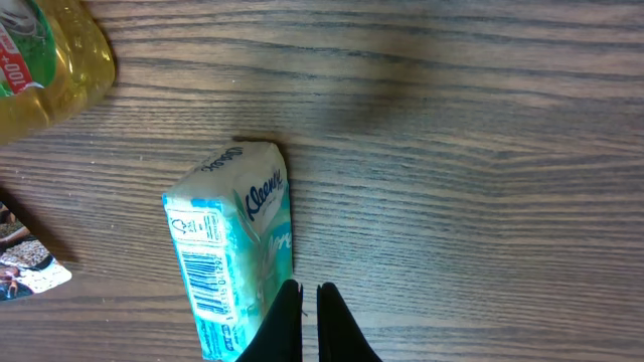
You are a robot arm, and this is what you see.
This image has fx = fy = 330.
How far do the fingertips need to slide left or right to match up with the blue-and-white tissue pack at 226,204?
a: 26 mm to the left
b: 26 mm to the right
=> a
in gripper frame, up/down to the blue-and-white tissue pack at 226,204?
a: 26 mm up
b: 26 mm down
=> a
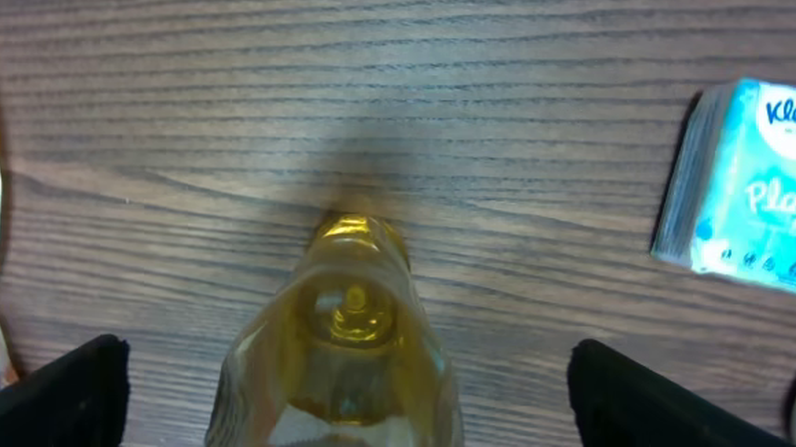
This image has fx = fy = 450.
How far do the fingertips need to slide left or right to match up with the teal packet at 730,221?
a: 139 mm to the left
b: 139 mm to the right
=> b
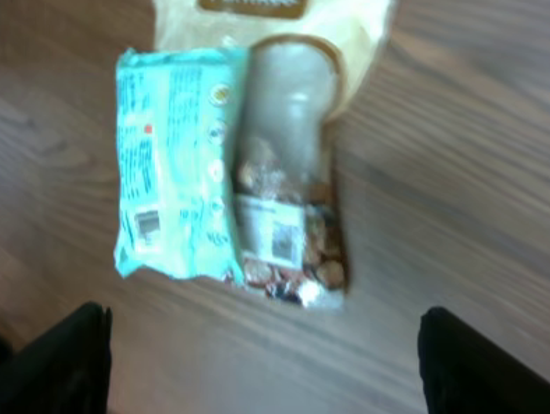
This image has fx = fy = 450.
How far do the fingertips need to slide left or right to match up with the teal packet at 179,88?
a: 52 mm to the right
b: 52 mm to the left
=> b
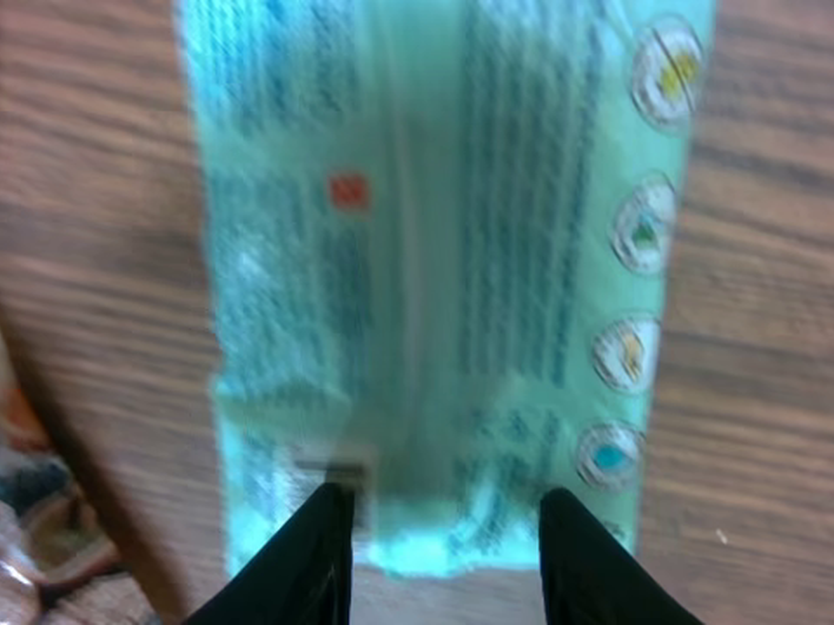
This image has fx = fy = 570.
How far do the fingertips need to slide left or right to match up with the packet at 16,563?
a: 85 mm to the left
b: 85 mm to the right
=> a
